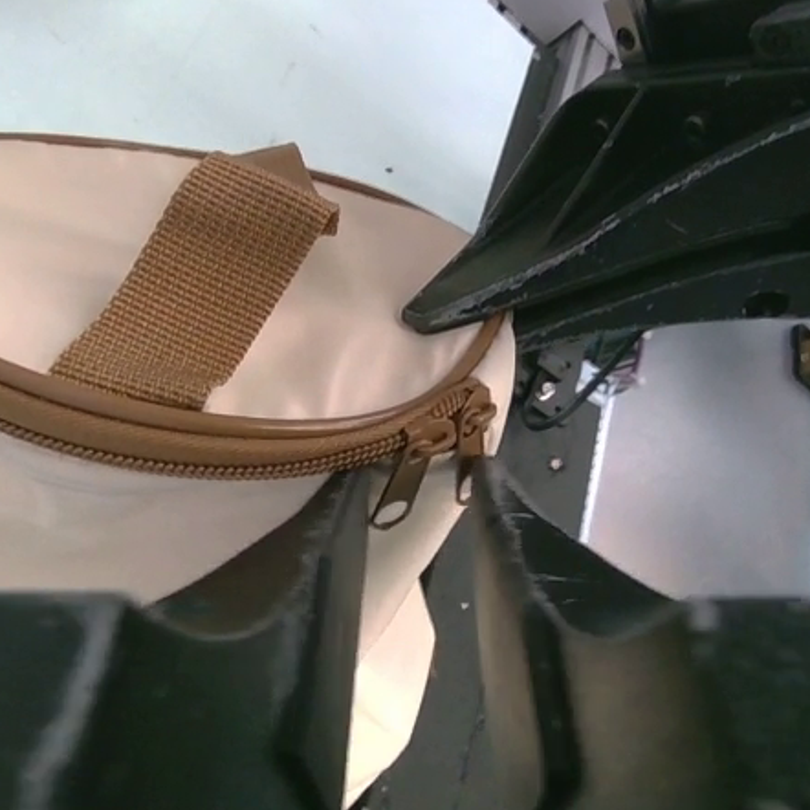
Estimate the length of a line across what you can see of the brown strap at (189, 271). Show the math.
True size ≈ 2.6 cm
Opposite edges: (148, 241), (262, 324)
Size in the image = √((262 - 148)² + (324 - 241)²) = 141 px
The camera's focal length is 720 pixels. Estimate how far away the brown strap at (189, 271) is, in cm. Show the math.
Distance from the camera = focal length · true size / size in the image = 720 · 2.6 / 141 = 13.3 cm
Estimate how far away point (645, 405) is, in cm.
61.9
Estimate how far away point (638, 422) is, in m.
0.607
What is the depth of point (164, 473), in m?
0.126
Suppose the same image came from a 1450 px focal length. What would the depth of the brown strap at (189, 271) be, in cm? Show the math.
Distance from the camera = focal length · true size / size in the image = 1450 · 2.6 / 141 = 26.7 cm
